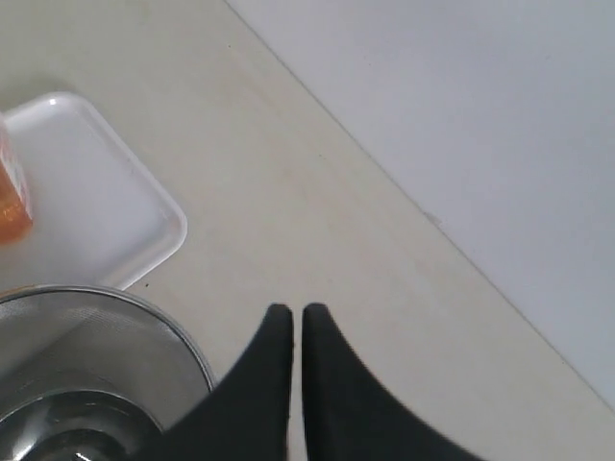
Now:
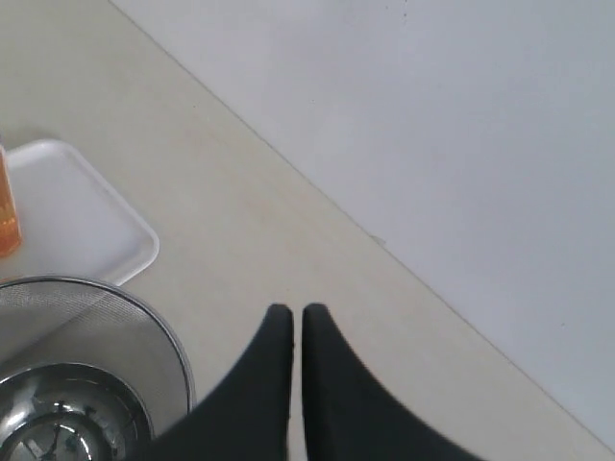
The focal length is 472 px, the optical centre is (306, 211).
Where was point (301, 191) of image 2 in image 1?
[347, 157]
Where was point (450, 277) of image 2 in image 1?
[513, 270]
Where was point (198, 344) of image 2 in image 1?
[228, 344]
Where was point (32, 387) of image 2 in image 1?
[44, 410]
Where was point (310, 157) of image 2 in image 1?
[361, 119]
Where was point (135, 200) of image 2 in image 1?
[158, 170]
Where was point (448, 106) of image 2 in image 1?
[550, 83]
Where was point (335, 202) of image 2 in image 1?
[386, 171]
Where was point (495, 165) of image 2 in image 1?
[599, 163]
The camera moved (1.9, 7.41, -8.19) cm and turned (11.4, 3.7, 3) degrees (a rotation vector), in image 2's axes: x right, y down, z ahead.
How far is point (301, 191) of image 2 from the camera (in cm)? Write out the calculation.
Match in image 1: (347, 157)
Lens distortion: small
Without the rotation = (347, 157) rotated by (-11.4, -3.7, -3) degrees = (316, 250)
Shift in y = 250 − 191 = 59 px
Pixels from centre = 250 − 211 = 39 px
Depth = (focal length × move down − pixels from centre × move ahead) ÷ shift = (472 × 7.41 − 39 × (-8.19)) ÷ 59 = (3497.52 − (-319.41)) ÷ 59 = 3816.93 ÷ 59 = 64.7 cm
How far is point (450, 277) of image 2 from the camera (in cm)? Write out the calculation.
Match in image 1: (513, 270)
Lens distortion: small
Without the rotation = (513, 270) rotated by (-11.4, -3.7, -3) degrees = (491, 356)
Shift in y = 356 − 277 = 79 px
Pixels from centre = 356 − 211 = 145 px
Depth = (focal length × move down − pixels from centre × move ahead) ÷ shift = (472 × 7.41 − 145 × (-8.19)) ÷ 79 = (3497.52 − (-1187.55)) ÷ 79 = 4685.07 ÷ 79 = 59.3 cm
